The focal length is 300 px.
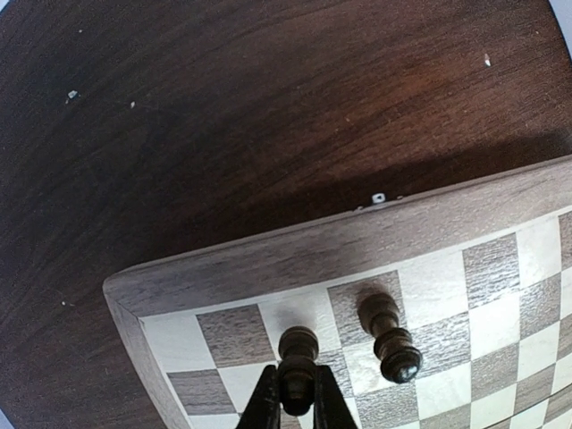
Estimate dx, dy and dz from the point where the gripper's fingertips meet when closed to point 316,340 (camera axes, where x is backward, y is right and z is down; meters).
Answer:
(-0.022, 0.008, -0.006)

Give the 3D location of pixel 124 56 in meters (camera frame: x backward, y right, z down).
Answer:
(-0.141, -0.101, -0.099)

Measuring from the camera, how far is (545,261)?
0.372ft

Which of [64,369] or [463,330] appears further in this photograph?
[64,369]

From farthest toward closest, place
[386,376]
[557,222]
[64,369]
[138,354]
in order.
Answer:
1. [64,369]
2. [138,354]
3. [557,222]
4. [386,376]

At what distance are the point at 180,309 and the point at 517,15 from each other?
0.841ft

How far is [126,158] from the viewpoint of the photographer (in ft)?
0.487

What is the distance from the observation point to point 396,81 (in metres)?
0.133

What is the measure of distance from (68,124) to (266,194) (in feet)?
0.462

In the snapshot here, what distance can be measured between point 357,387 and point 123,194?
16.0 centimetres

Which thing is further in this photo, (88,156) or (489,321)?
(88,156)

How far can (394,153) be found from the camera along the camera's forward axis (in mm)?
138

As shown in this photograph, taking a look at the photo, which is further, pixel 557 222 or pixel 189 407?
pixel 189 407

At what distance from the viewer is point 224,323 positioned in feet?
0.422

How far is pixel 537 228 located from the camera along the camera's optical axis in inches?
4.42

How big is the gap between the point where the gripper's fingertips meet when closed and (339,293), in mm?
42

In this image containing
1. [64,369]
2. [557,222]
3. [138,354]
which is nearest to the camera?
[557,222]

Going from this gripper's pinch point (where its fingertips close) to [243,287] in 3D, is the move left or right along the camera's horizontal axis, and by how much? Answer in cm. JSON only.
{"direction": "left", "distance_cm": 2.3}

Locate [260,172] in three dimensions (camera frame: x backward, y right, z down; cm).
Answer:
(-14.4, -1.6, -2.5)

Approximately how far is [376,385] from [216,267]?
9.4cm

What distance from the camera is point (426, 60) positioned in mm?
130

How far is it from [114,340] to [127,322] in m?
0.051

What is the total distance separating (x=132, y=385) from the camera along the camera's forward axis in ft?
0.550

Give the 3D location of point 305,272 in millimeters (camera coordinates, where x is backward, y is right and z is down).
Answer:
(-123, 4, 20)

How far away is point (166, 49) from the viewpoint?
0.139m

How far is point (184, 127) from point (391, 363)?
141mm

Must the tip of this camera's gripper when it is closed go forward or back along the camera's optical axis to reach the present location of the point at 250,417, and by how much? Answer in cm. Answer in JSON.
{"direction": "back", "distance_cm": 2.9}
